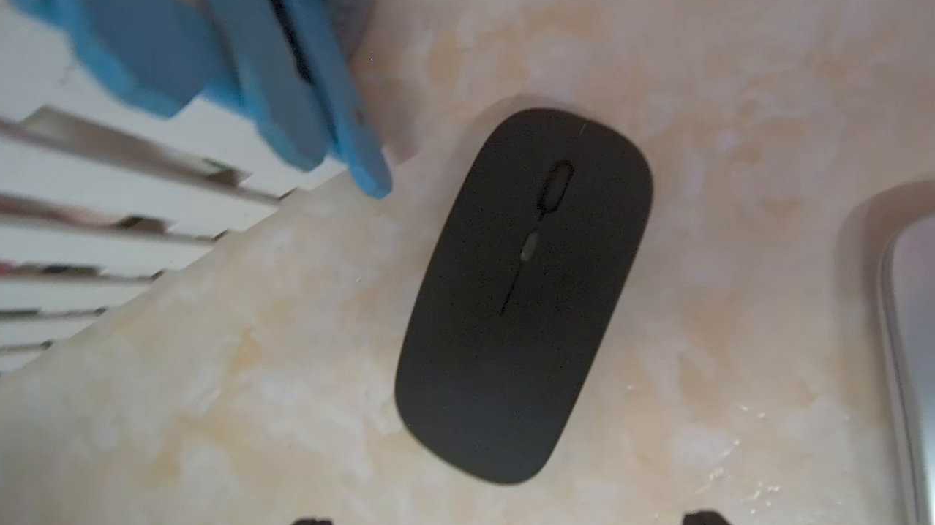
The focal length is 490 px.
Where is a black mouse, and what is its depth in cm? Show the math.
Pixel: (542, 232)
Edges: (449, 462), (589, 120)
Span in pixels = √((589 - 449)² + (462 - 120)²) = 370 px
Actual span ≈ 11.1 cm
Distance from the camera = focal length × actual span / span in pixels = 490 × 11.1 / 370 = 14.7 cm
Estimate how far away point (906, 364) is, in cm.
12.8
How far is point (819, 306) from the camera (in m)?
0.150
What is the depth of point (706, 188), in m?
0.158
